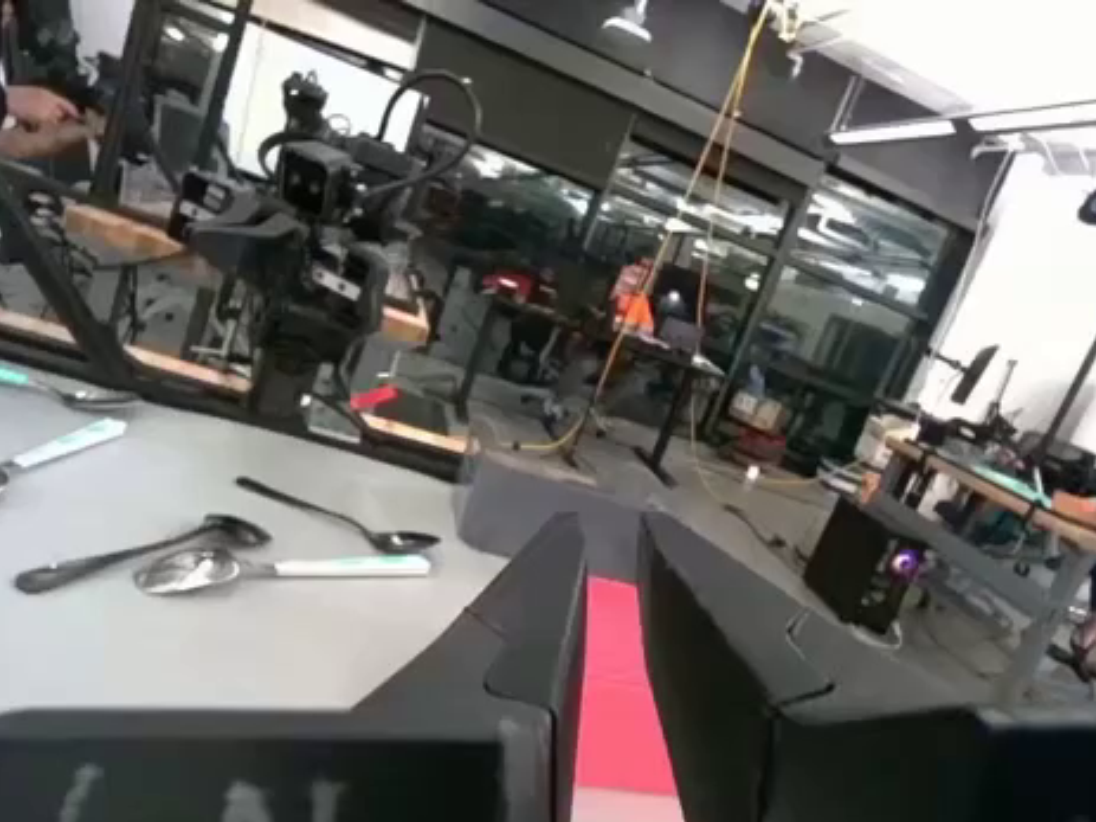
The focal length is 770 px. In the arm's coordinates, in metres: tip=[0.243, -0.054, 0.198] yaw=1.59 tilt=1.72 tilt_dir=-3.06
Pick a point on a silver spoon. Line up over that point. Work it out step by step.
Silver spoon: pixel (188, 572)
Spot straight below the gripper: below the picture
Error right in the picture ≈ -0.162 m
Error up in the picture ≈ 0.325 m
Picture right, in the arm's axes = (cos(yaw), sin(yaw)) = (cos(1.59), sin(1.59)) = (-0.019, 1.000)
Picture up, in the arm's axes = (-sin(yaw), cos(yaw)) = (-1.000, -0.019)
Move = error right × picture right + error up × picture up = -0.162 × (-0.019, 1.000) + 0.325 × (-1.000, -0.019) = (-0.322, -0.168) m
Goal = tip + move = (0.243, -0.054) + (-0.322, -0.168) = (-0.079, -0.222) m
Length of the move = √((-0.322)² + (-0.168)²) = 0.363 m
Lined up before the move (within 0.02 m)? 0.363 ≥ 0.02, so no
